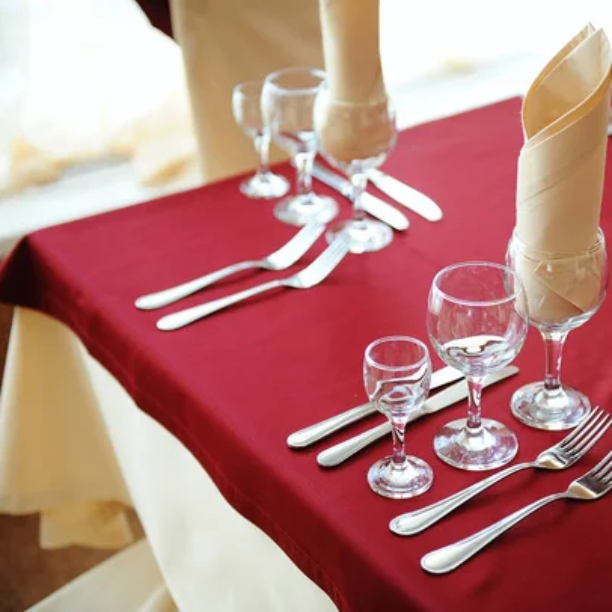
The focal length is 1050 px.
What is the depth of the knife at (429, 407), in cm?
91.7
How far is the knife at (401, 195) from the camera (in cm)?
130.8
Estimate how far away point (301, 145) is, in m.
1.262
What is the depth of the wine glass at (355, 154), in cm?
118.8
